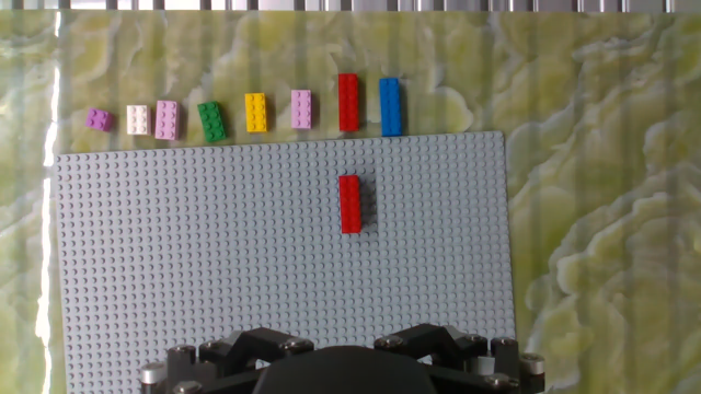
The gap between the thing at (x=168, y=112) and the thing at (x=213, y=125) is 1.7 cm.
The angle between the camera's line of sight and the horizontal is 89 degrees.
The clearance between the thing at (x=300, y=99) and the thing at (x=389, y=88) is 5.9 cm.
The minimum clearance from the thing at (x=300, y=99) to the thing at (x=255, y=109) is 2.2 cm.
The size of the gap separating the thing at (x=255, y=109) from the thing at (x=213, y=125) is 1.8 cm.
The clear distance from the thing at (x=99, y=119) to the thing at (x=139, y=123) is 1.5 cm.
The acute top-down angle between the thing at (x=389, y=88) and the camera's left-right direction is 87 degrees.
